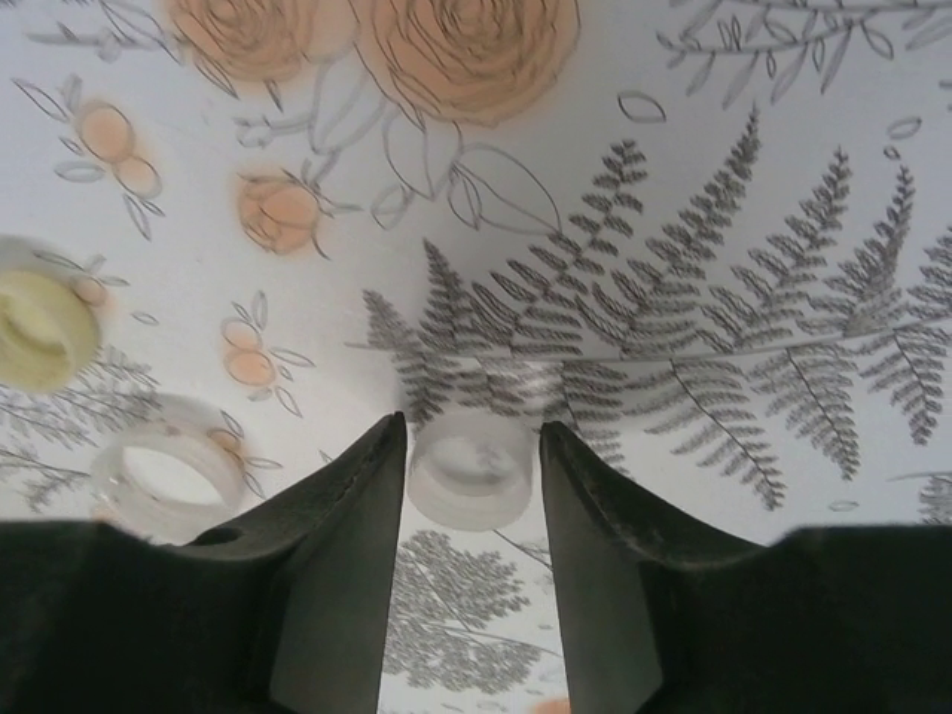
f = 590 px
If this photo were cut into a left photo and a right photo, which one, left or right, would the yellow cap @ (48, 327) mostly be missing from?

Right

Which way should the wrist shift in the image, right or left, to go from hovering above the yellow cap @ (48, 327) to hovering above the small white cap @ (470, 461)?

Right

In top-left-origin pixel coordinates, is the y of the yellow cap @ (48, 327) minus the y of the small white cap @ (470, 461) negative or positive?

Negative

